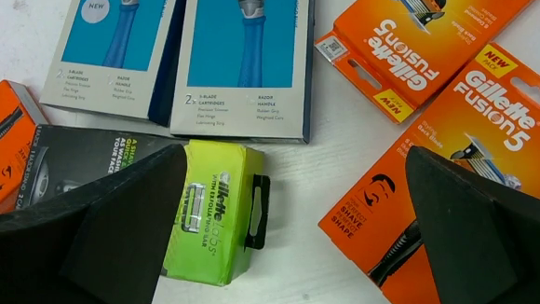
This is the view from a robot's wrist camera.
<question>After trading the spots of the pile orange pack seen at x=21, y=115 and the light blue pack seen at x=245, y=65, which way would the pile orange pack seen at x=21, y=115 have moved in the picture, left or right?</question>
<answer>Right</answer>
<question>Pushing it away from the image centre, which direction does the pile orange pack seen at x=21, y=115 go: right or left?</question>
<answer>Left</answer>
